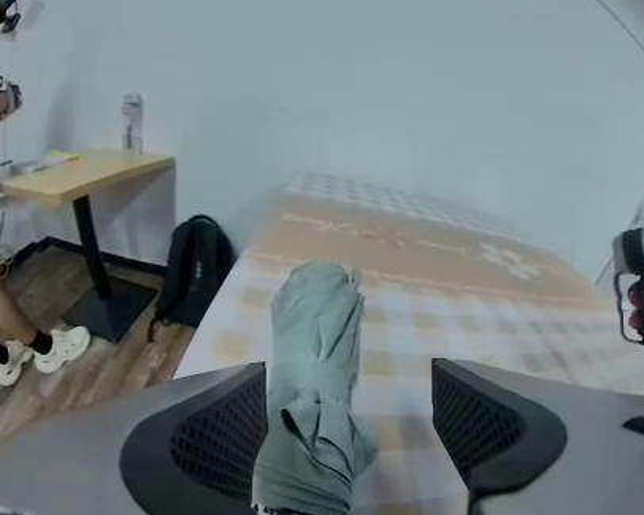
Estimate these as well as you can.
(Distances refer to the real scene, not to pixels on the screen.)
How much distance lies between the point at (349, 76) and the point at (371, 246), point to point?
about 752mm
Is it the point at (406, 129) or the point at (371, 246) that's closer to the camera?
the point at (371, 246)
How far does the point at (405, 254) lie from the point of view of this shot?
about 451mm
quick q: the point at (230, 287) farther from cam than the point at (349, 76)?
no
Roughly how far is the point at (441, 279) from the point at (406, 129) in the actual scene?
about 746mm
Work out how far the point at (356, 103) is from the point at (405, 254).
about 713mm
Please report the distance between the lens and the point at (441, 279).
about 391mm
